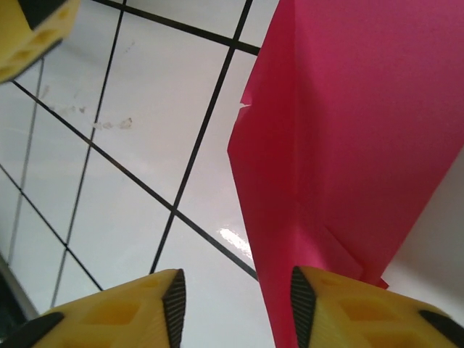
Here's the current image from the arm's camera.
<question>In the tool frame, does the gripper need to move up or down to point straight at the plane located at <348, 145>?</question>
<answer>up</answer>
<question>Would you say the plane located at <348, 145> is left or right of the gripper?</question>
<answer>right</answer>
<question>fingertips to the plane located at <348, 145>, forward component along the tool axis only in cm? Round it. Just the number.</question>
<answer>4</answer>
